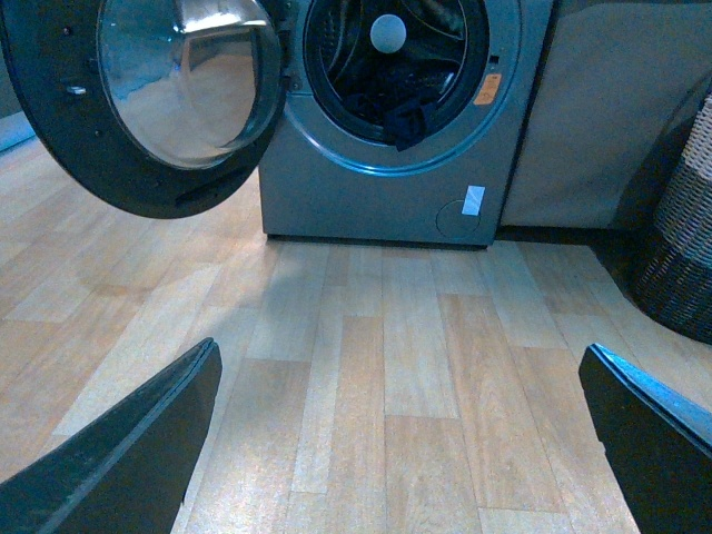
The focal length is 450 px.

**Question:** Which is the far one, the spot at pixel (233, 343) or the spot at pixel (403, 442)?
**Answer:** the spot at pixel (233, 343)

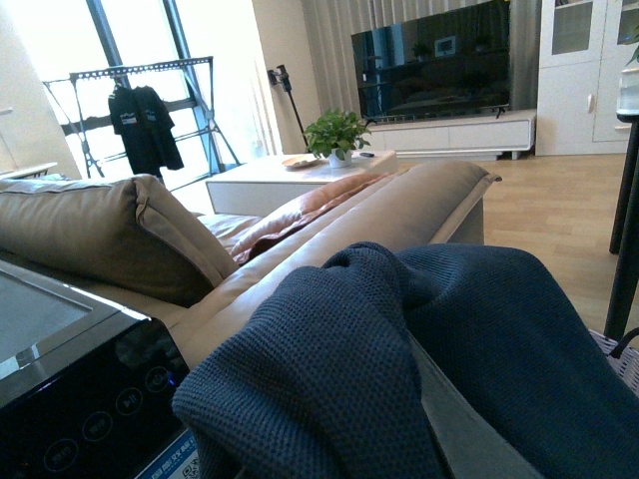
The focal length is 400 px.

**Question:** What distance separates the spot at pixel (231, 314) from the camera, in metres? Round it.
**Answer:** 0.56 m

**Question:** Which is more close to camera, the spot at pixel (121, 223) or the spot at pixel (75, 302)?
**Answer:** the spot at pixel (75, 302)

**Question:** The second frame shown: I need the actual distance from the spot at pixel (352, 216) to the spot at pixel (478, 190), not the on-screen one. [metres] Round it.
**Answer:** 0.50 m

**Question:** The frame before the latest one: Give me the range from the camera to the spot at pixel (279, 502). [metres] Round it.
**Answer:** 0.61 m

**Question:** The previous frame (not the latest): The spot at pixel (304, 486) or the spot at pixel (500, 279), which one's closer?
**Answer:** the spot at pixel (304, 486)

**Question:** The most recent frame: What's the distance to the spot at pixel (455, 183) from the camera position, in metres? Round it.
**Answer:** 1.01 m

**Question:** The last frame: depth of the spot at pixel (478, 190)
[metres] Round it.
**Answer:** 1.11 m

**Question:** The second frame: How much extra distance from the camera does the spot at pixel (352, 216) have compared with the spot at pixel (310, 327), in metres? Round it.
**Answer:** 0.72 m

